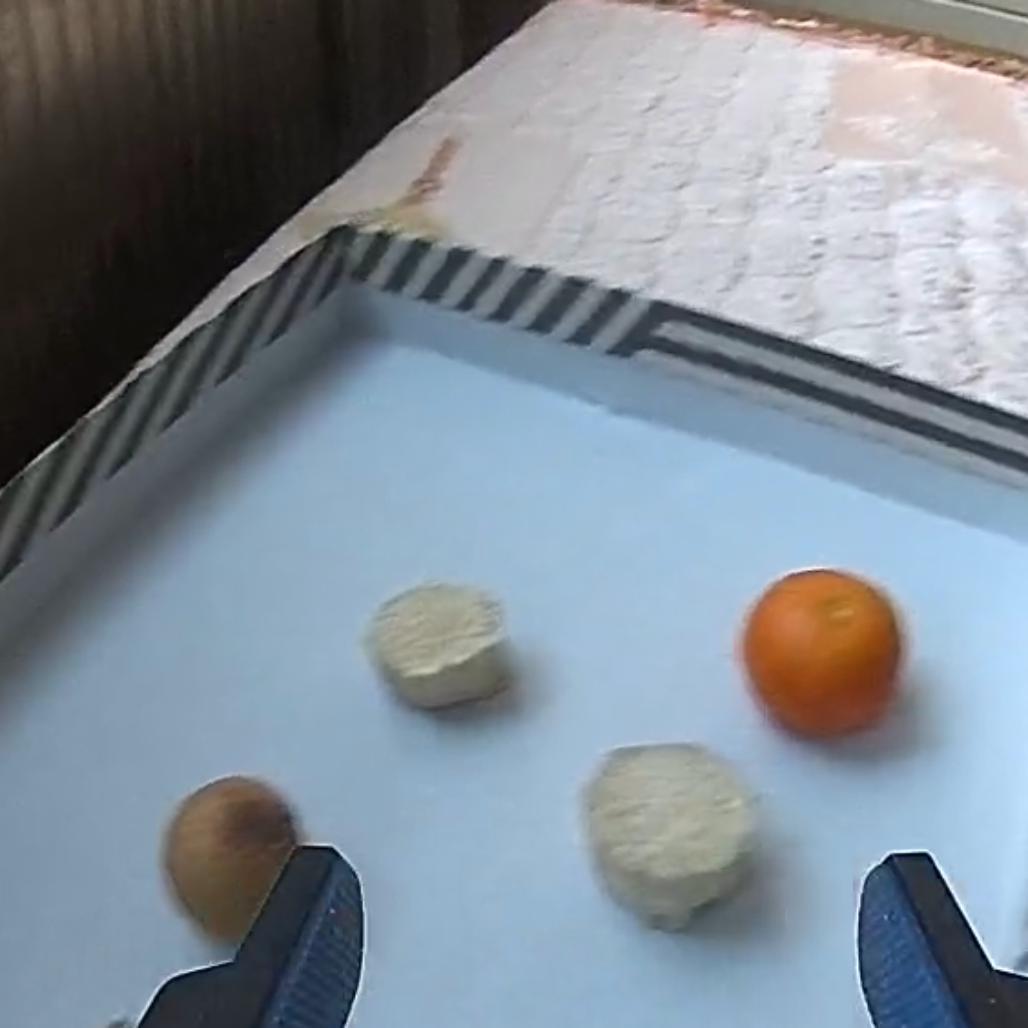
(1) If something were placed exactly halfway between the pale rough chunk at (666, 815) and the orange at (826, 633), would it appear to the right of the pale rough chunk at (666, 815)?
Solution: yes
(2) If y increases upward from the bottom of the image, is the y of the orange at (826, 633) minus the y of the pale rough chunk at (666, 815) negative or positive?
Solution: positive
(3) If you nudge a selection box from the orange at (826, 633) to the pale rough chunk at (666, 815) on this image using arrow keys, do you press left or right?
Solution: left
